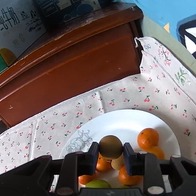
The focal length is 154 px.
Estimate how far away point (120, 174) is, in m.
0.192
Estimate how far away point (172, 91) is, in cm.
26.0
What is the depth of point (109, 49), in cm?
32.4
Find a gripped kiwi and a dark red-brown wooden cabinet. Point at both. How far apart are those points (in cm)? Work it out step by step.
Gripped kiwi: pixel (110, 147), depth ≈ 13.7 cm
Dark red-brown wooden cabinet: pixel (70, 69), depth ≈ 33.9 cm
Offset across the image ≈ 15.5 cm
Depth offset = 33.9 - 13.7 = 20.2 cm
Total distance = sqrt(offset across the image^2 + depth offset^2) = sqrt(15.5^2 + 20.2^2) = 25.5 cm
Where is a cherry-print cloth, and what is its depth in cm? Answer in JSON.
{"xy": [164, 99], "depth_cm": 28.6}
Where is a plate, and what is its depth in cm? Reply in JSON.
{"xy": [124, 119], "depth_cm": 28.0}
